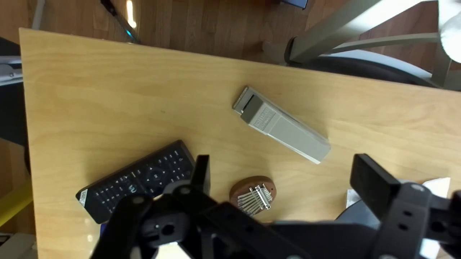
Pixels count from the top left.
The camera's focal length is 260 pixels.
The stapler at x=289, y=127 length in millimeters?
136
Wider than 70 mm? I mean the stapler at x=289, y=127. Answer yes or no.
no
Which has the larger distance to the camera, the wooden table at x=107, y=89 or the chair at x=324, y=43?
chair
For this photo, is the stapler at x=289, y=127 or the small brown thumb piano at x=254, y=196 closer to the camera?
stapler
